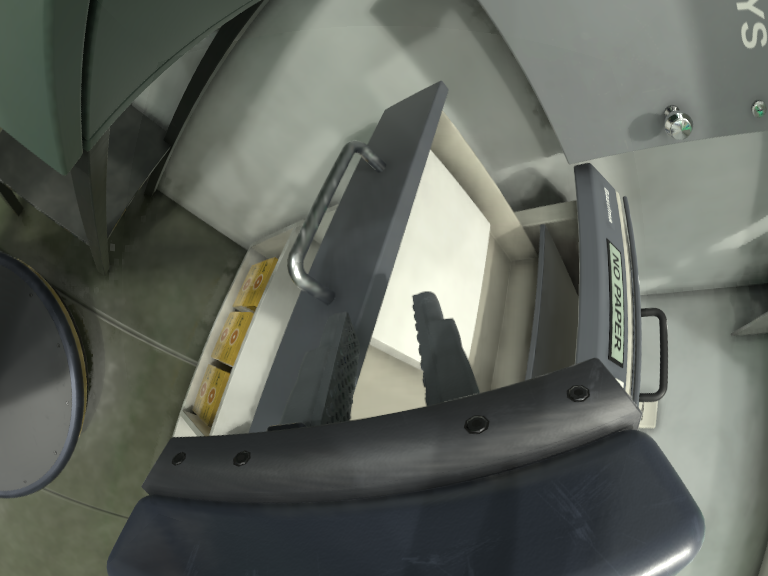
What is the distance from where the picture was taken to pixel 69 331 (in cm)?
50.8

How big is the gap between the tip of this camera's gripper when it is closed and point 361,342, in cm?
3.6

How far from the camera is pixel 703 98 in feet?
0.61

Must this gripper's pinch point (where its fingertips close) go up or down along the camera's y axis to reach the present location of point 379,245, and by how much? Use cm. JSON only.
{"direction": "up", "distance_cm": 4.2}

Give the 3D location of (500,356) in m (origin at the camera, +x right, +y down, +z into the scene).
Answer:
(0.164, 0.097, 0.445)

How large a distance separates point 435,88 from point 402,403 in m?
0.30

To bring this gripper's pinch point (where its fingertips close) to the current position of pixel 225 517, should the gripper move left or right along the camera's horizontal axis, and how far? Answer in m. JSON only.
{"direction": "left", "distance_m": 0.030}

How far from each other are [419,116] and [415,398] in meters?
0.27

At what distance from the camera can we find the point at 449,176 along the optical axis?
1.160 feet

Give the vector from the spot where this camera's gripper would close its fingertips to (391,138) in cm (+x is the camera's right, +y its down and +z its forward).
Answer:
(0.6, -15.1, 12.8)

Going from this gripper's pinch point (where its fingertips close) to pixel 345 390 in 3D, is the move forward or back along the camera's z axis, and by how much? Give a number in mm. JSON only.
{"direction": "back", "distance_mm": 37}

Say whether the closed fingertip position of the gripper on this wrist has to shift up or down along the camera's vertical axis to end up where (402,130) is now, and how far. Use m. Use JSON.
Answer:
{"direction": "up", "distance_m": 0.157}

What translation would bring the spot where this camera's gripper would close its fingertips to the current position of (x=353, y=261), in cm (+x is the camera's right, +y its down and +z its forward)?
(-2.1, -3.3, 6.4)

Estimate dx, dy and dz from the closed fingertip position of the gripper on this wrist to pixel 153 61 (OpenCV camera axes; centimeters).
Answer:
(-16.6, -17.8, 0.4)

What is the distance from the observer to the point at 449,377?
0.09 metres

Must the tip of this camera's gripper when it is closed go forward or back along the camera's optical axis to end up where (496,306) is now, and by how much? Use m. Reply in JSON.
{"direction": "forward", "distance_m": 0.303}

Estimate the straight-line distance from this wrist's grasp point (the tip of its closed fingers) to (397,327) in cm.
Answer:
11.8

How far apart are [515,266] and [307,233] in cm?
39.4

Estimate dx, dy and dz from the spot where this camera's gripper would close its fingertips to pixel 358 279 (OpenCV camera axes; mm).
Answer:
(-16, -21, 49)

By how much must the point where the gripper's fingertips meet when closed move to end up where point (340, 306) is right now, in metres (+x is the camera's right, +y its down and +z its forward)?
(-0.027, -0.004, 0.048)
